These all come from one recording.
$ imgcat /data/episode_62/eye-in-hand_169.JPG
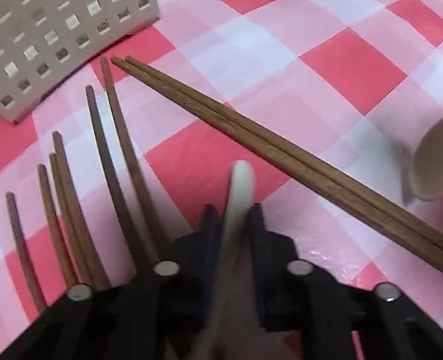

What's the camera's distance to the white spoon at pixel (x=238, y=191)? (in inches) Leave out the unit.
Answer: 5.3
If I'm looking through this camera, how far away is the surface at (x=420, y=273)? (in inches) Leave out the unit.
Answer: 4.5
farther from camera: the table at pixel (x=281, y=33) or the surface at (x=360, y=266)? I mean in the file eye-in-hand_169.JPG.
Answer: table at pixel (x=281, y=33)
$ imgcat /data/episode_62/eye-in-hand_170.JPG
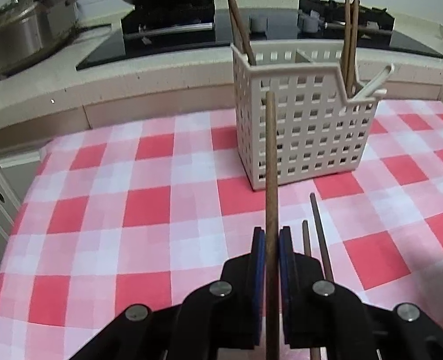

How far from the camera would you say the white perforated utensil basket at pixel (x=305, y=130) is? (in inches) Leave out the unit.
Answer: 10.2
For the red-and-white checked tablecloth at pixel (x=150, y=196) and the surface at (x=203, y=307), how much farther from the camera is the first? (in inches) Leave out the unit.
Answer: 9.8
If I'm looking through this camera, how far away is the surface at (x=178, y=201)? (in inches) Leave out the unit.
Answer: 12.2
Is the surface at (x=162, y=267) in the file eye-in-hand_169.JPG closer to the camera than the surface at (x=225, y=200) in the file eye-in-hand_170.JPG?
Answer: Yep.
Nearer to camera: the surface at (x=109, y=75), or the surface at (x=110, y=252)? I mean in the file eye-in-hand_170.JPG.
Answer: surface at (x=110, y=252)
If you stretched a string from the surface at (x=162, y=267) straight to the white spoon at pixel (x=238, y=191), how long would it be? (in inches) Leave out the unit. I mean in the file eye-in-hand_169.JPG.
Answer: 2.4
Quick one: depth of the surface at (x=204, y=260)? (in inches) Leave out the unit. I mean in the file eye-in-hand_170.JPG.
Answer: 9.9
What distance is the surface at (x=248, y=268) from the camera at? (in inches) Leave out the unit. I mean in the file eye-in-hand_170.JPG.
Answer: 3.5
